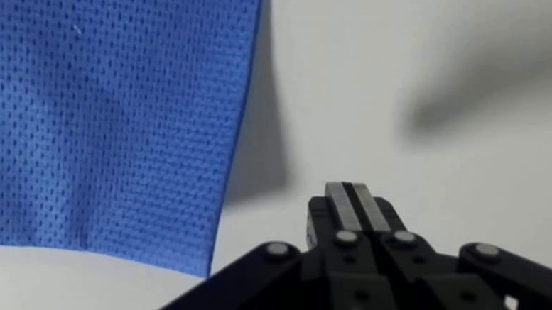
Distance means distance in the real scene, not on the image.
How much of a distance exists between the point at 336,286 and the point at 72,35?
142mm

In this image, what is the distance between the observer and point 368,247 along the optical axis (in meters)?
0.129

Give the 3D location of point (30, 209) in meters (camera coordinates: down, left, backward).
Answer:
(0.022, 0.097, -0.202)

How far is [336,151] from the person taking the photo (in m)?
0.226

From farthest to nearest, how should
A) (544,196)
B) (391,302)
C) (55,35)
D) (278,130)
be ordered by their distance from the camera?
(544,196)
(278,130)
(55,35)
(391,302)

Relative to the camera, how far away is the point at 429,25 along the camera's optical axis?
21.9cm

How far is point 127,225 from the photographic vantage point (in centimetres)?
21.3

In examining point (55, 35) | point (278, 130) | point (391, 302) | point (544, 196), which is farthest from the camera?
point (544, 196)

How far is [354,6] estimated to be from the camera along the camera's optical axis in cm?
21.0

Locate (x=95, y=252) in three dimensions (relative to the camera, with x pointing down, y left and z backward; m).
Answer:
(0.040, 0.075, -0.214)

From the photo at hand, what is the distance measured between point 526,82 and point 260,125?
0.122 meters

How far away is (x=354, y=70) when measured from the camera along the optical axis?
21.8 centimetres

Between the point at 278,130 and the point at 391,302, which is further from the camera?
the point at 278,130

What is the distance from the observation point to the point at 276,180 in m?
0.223

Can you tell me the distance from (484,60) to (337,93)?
6.8 centimetres

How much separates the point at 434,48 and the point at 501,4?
0.034m

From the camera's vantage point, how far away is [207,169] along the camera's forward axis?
0.699 ft

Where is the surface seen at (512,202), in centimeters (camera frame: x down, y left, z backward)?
(2.3, -11.3, -25.3)

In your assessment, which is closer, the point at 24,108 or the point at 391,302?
the point at 391,302

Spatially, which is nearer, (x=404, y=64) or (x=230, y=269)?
(x=230, y=269)

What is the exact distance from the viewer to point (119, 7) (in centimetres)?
19.2

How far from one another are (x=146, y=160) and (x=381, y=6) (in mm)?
114

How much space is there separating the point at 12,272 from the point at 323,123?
5.59 inches
